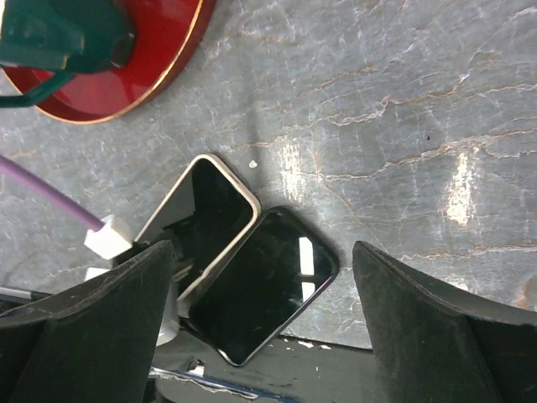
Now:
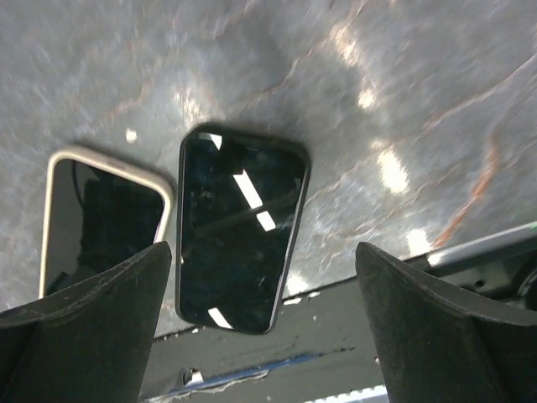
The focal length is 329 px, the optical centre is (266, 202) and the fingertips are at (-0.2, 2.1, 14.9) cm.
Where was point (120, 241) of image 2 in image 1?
[208, 230]
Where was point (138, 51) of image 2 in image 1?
[286, 116]
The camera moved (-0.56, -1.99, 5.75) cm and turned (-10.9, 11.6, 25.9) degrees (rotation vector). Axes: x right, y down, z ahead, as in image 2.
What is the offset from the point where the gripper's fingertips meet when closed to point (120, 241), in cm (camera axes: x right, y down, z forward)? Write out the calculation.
In image 1: (208, 230)
Lens distortion: small
Corrected for the turn = (208, 230) rotated by (10.9, -11.6, -25.9) degrees = (144, 208)
Disparity in y = 208 − 241 = -33 px
Pixels from centre = 208 − 202 = 6 px
Depth = (focal length × move down − pixels from centre × move ahead) / disparity = (329 × (-1.99) − 6 × 5.75) / (-33) = (-654.71 − 34.5) / (-33) = -689.21 / (-33) = 20.9 cm
Right of the camera = (x − centre x) × depth / focal length = (120 − 266) × 20.9 / 329 = -9.3 cm
Down from the camera = (y − centre y) × depth / focal length = (241 − 202) × 20.9 / 329 = 2.5 cm
Offset = (right, down, depth) − fingertips = (-9.3, 2.5, 20.9) − (-0.2, 2.1, 14.9) = (-9.1, 0.4, 6.0) cm
Between the fingers? no
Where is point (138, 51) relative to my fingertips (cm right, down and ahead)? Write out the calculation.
In image 1: (286, 116)
Lens distortion: small, but the shift is too small to rely on once the turn is undone
Estimated depth ≈ 17.3 cm
Right of the camera ≈ -6.9 cm
Down from the camera ≈ -8.0 cm
Offset = (right, down, depth) − fingertips = (-6.9, -8.0, 17.3) − (-0.2, 2.1, 14.9) = (-6.7, -10.1, 2.4) cm
Between the fingers? no
